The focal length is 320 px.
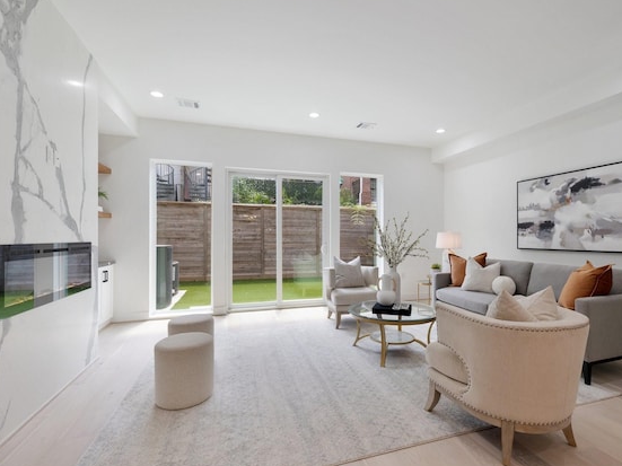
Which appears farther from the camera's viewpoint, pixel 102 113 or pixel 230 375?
pixel 102 113

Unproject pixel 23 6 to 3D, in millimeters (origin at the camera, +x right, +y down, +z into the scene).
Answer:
(-1835, -1454, 2169)

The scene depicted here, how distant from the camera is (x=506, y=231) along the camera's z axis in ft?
14.9

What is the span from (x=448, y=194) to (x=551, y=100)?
93.4 inches

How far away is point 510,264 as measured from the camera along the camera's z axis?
3961 mm

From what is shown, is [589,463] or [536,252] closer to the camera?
[589,463]

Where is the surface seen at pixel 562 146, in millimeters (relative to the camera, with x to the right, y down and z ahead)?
(3095, -1066, 3726)

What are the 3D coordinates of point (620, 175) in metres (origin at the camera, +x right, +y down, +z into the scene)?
(3.21, -0.60, 3.11)

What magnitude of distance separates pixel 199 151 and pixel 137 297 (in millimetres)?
2248

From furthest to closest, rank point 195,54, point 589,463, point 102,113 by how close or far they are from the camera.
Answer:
point 102,113 → point 195,54 → point 589,463

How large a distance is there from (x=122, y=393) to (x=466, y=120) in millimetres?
5035

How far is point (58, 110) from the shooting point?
8.37 feet

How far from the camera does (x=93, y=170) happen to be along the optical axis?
10.3ft

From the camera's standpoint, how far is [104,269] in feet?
13.6

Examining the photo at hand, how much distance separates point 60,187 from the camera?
2.57 m

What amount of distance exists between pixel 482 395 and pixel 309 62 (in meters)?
3.04

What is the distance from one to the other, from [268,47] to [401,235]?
3.45 meters

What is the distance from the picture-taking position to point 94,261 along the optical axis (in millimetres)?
3136

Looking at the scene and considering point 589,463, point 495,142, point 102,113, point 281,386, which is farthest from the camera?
point 495,142

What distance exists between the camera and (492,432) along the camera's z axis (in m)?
1.85

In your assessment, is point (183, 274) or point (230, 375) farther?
point (183, 274)

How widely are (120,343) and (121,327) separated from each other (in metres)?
0.70

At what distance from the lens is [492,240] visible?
15.7 ft
